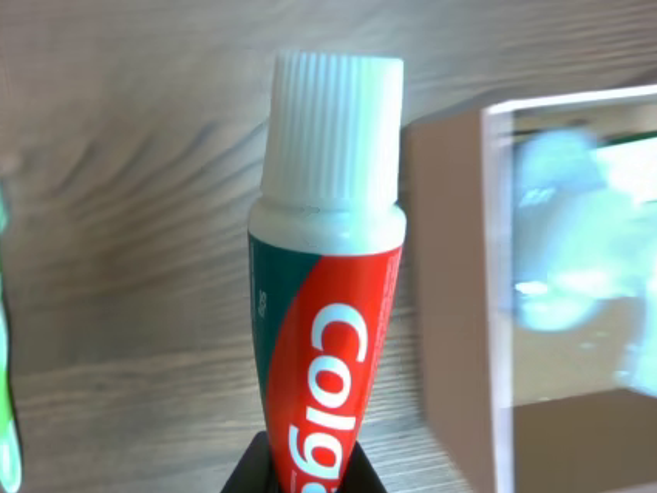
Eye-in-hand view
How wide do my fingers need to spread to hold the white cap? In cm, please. 1.7
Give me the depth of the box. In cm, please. 27.4
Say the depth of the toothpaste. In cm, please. 6.3
